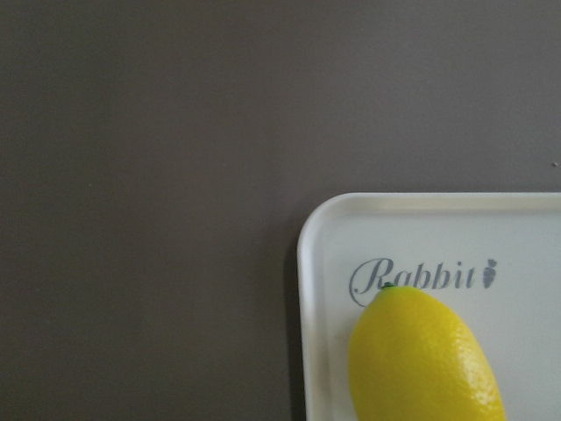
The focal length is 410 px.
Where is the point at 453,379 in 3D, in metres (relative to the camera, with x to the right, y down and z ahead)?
(0.070, 0.067, 0.165)

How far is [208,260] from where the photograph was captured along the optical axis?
0.752 feet

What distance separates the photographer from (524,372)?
0.752ft

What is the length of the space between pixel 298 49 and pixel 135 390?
21.9 centimetres

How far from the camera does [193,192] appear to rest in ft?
0.772

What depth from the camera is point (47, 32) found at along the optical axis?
0.805 ft

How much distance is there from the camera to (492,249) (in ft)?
0.791

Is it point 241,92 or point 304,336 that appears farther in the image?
point 241,92

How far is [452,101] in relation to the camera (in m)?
0.259

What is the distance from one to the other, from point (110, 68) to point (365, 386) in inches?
8.83

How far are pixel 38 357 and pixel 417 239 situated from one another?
218mm

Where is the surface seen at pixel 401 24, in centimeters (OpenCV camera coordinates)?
(7.8, -12.3, 26.5)

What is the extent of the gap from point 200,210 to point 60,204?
0.255ft

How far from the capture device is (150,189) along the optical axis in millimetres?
234

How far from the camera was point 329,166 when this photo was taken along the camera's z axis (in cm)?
24.4

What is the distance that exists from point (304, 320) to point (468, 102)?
0.172 meters

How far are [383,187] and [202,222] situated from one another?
4.28 inches

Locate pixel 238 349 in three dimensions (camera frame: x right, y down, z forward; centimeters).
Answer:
(-2.3, 7.4, 22.2)

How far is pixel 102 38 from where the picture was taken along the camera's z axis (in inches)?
9.75

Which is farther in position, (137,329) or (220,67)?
(220,67)
